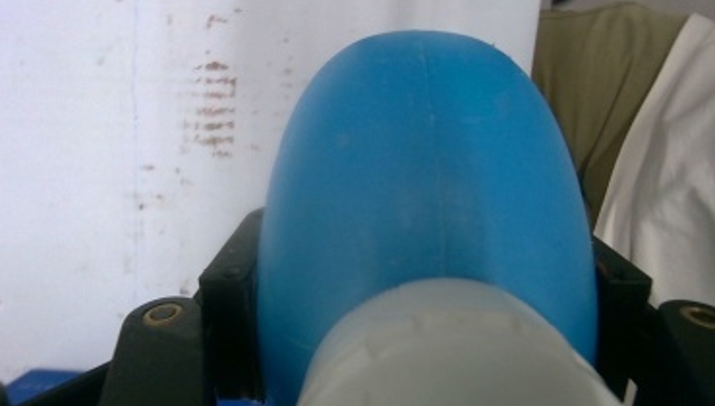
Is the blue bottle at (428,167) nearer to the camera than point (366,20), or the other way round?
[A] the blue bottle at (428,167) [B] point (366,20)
[A]
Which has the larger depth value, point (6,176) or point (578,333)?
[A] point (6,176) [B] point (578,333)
[A]
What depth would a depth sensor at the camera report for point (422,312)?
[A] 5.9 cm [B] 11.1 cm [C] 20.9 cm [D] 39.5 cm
[A]
